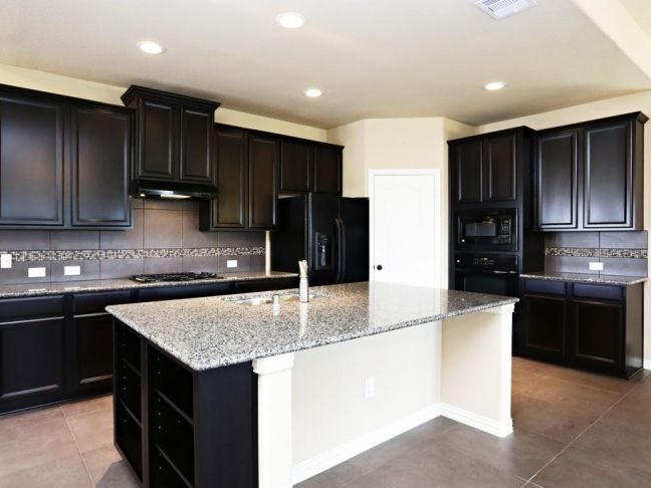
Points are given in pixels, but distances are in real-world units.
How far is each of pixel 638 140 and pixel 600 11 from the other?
1681mm

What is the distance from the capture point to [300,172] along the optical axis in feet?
16.2

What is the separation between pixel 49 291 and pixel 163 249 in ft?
4.05

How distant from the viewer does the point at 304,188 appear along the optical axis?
498 cm

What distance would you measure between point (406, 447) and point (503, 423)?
2.16 feet

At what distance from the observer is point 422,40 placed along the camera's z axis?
3068 mm

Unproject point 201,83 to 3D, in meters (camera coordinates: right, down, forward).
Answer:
(-1.08, -1.40, 3.82)

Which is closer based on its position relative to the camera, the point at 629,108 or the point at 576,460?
the point at 576,460

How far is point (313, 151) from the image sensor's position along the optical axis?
5.06m

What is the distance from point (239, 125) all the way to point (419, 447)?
3603 millimetres

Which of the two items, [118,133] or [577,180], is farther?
[577,180]

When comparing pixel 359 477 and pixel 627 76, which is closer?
pixel 359 477

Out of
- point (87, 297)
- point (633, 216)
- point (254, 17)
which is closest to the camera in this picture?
point (254, 17)

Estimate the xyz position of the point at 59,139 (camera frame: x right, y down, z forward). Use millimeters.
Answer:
(-2075, -819, 3401)

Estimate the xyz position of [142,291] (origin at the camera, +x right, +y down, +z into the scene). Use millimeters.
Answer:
(-1472, 383, 3508)

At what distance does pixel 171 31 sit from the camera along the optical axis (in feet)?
9.40

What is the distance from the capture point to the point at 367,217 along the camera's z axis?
16.6 feet

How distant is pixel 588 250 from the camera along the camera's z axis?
183 inches

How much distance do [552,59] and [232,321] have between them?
3130mm

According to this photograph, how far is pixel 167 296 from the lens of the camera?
362 cm

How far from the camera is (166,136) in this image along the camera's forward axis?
3.83m

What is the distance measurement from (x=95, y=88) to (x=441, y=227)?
12.3 feet

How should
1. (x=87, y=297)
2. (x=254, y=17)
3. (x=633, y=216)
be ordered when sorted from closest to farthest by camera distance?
1. (x=254, y=17)
2. (x=87, y=297)
3. (x=633, y=216)
